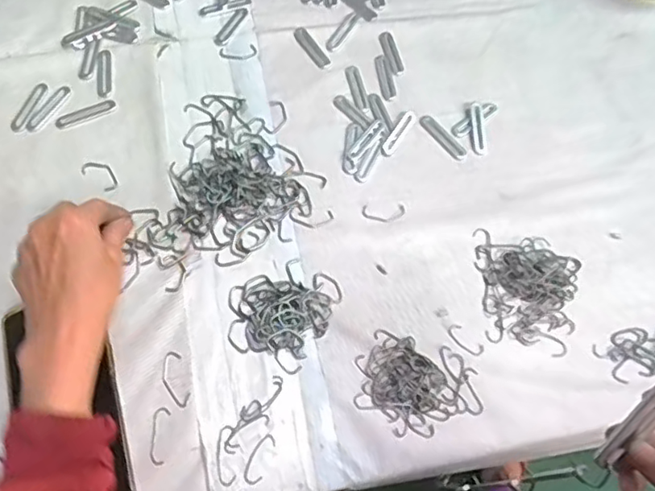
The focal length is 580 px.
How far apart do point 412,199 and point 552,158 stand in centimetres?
16.0

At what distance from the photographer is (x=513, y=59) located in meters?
0.640

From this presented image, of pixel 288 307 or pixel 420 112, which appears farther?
pixel 420 112

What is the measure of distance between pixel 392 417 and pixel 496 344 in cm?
11.1

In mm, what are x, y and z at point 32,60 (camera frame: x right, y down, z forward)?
(-300, -188, 569)

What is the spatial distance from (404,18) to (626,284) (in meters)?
0.355

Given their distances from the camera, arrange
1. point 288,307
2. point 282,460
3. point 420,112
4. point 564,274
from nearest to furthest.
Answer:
1. point 282,460
2. point 288,307
3. point 564,274
4. point 420,112

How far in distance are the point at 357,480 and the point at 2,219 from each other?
1.221 feet

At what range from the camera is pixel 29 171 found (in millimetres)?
517

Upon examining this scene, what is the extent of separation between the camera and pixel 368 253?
51.5 centimetres

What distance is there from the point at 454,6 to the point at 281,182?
30.8 cm

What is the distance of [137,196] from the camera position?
0.516 metres

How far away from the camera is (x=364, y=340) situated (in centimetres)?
48.2

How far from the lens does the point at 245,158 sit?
54.1 centimetres

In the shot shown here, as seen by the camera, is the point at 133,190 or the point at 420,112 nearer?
the point at 133,190

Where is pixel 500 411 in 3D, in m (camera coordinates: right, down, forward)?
(0.137, 0.132, 0.468)

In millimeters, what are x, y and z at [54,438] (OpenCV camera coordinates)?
(-151, 107, 310)

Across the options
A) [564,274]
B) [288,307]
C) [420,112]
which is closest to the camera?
[288,307]

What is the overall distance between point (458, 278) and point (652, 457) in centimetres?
25.8

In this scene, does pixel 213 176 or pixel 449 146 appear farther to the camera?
pixel 449 146

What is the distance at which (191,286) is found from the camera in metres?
0.484

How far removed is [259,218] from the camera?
517mm

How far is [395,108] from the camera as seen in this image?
0.591 meters
